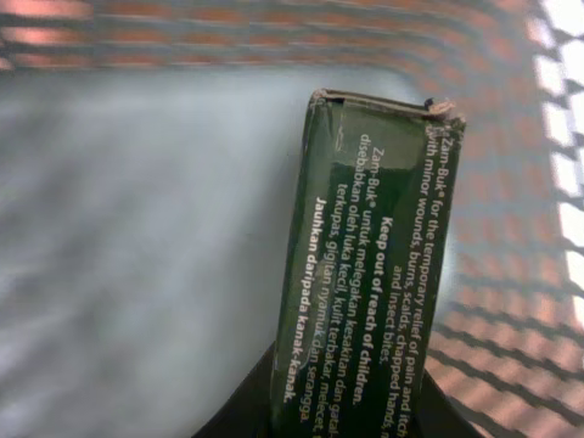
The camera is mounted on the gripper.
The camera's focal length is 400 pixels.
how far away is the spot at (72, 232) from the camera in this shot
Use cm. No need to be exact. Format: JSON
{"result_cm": 23}
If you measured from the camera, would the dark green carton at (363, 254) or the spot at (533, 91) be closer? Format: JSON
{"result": "dark green carton at (363, 254)"}
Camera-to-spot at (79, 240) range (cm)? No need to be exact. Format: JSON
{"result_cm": 23}
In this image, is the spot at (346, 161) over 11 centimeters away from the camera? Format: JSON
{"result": false}
